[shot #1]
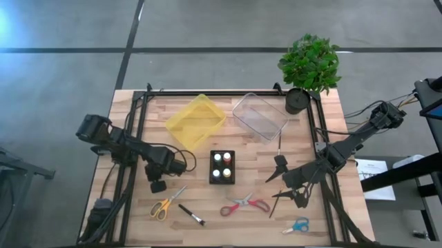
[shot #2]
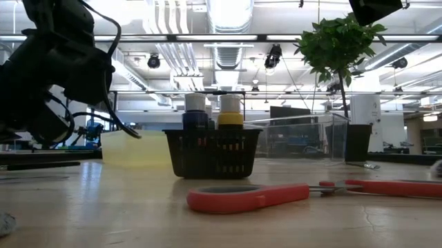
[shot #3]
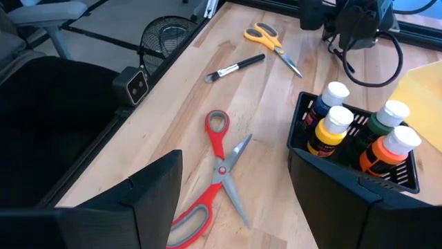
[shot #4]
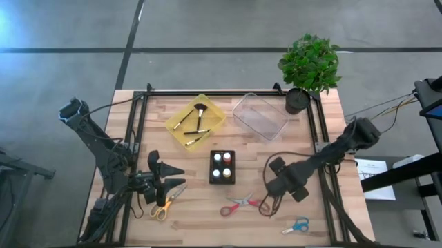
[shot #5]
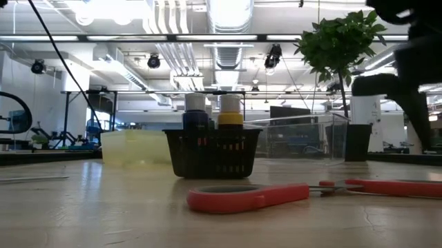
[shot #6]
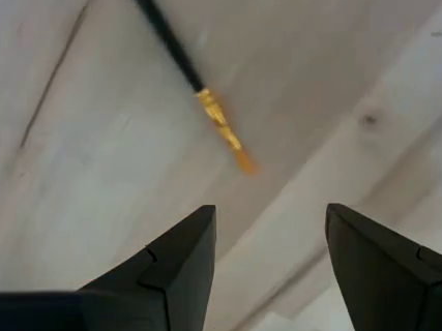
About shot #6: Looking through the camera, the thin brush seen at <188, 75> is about 11.5cm away.
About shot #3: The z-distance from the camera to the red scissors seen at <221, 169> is 30.7cm.
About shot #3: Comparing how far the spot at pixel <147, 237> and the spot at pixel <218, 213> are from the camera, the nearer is the spot at pixel <147, 237>.
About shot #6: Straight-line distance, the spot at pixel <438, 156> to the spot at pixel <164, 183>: 11.3cm.
